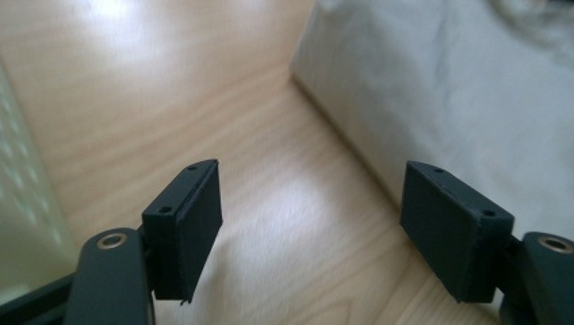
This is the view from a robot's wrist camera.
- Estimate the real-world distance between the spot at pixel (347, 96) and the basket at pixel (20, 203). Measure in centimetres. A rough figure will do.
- Approximately 14 cm.
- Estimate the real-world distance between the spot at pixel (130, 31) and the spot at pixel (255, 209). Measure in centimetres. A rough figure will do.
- Approximately 16 cm.
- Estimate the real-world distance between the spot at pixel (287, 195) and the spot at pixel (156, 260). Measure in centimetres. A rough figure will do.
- Approximately 8 cm.
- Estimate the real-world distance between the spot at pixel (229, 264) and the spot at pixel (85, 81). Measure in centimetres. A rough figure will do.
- Approximately 14 cm.
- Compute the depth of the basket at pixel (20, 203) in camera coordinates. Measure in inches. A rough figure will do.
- Approximately 4 in.
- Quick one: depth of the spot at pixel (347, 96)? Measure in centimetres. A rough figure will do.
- Approximately 16 cm.
